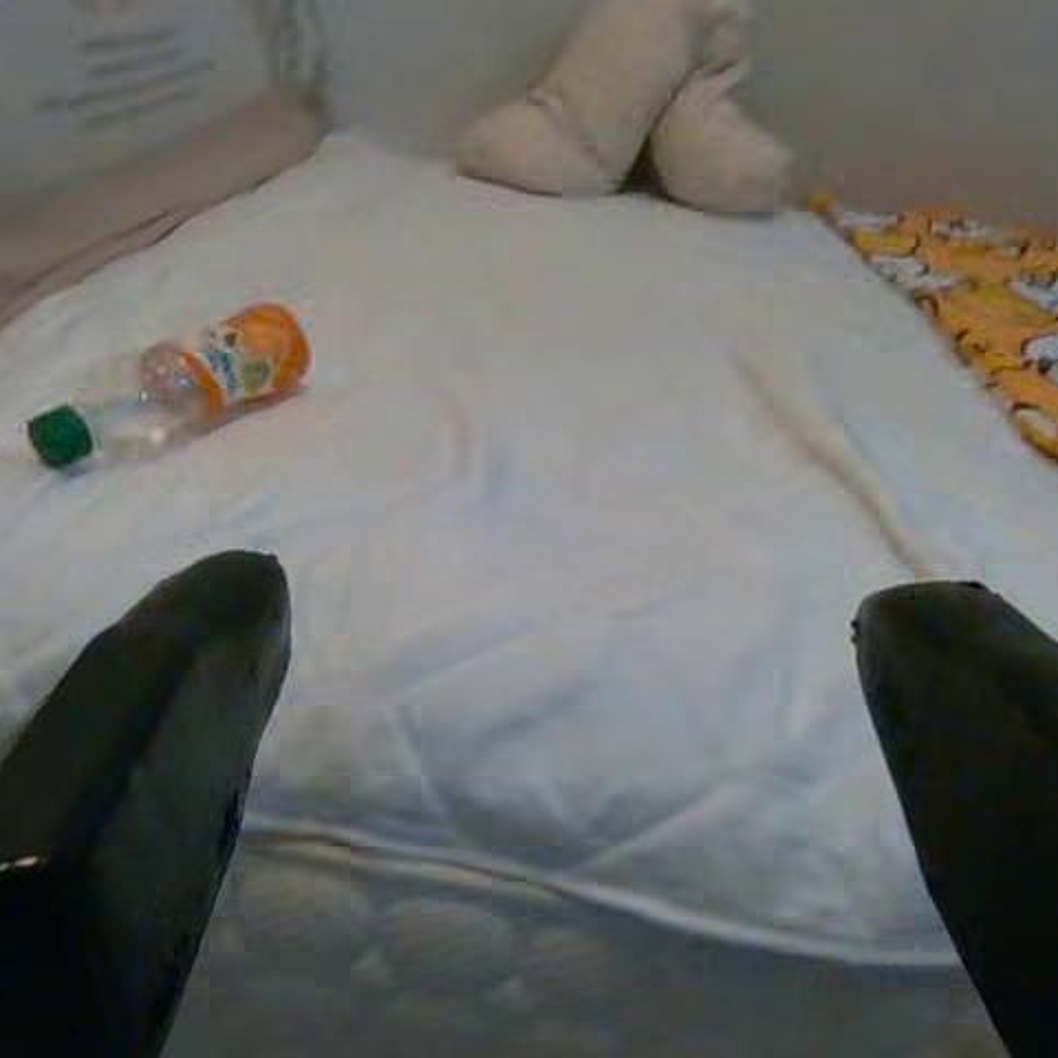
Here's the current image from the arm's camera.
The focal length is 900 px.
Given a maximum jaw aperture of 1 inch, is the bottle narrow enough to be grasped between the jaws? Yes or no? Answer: no
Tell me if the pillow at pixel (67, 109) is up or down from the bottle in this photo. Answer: up
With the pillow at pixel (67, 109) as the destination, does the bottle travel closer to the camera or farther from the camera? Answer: farther
